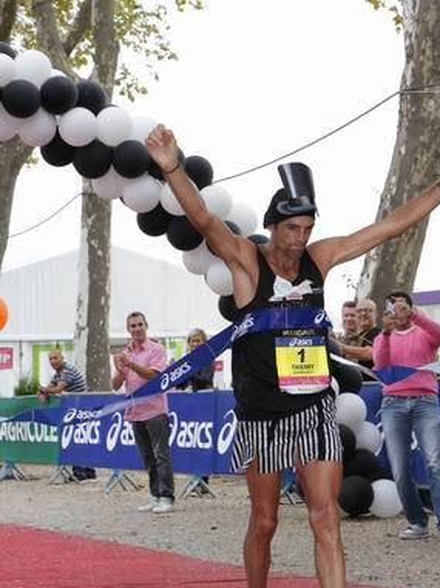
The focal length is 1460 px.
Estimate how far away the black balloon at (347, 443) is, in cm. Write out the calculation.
Endpoints: (341, 424), (346, 462)
Real size ≈ 35.3 cm
Size in pixels = √((346 − 341)² + (462 − 424)²) = 38 px
Depth = focal length × real size ÷ size in pixels = 1460 × 35.3 ÷ 38 = 1356.3 cm
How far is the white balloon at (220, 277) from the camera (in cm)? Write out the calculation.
Endpoints: (218, 259), (218, 295)
Real size ≈ 27.3 cm
Size in pixels = 295 − 259 = 36 px
Depth = focal length × real size ÷ size in pixels = 1460 × 27.3 ÷ 36 = 1107.2 cm
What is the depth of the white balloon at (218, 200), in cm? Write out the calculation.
Endpoints: (209, 185), (227, 219)
Real size ≈ 29.4 cm
Size in pixels = √((227 − 209)² + (219 − 185)²) = 38 px
Depth = focal length × real size ÷ size in pixels = 1460 × 29.4 ÷ 38 = 1129.6 cm
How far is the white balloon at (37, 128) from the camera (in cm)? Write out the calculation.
Endpoints: (20, 140), (54, 117)
Real size ≈ 29.6 cm
Size in pixels = √((54 − 20)² + (140 − 117)²) = 41 px
Depth = focal length × real size ÷ size in pixels = 1460 × 29.6 ÷ 41 = 1054.0 cm
